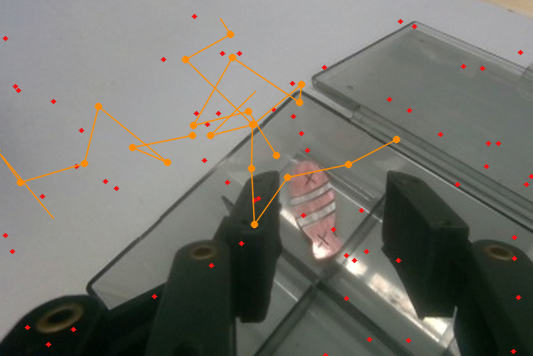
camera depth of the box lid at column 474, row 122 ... 19.5 centimetres.
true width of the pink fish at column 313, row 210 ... 2.3 centimetres.
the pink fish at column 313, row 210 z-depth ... 17.0 centimetres.
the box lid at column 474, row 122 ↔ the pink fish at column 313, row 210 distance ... 11.2 centimetres.
